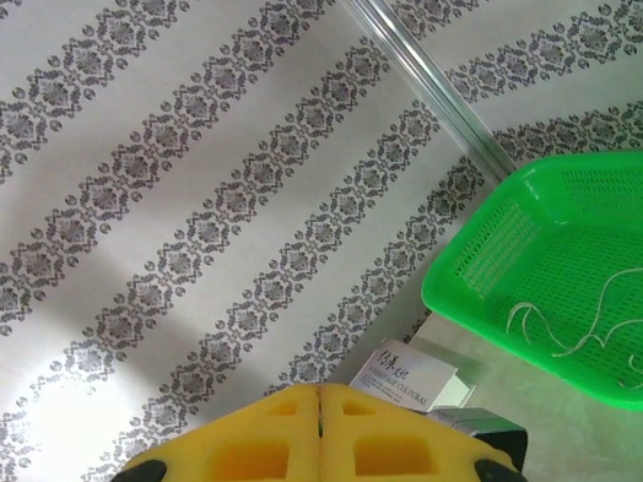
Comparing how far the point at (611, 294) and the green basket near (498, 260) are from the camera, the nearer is the point at (611, 294).
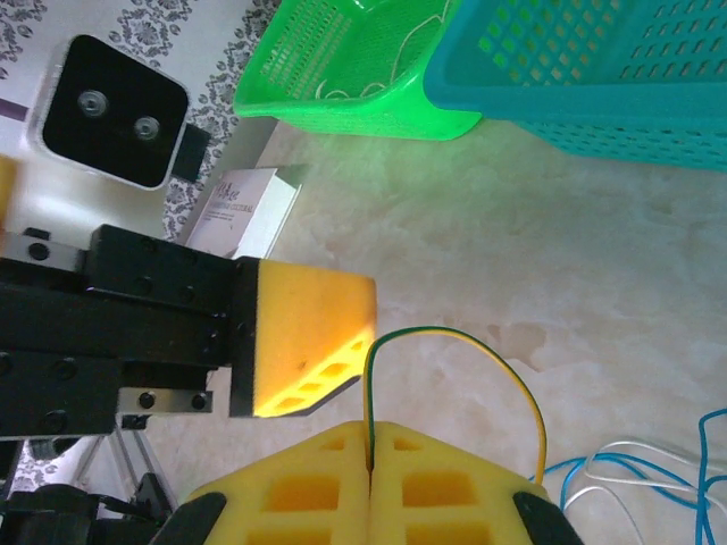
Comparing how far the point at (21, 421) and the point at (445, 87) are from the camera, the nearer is the point at (21, 421).
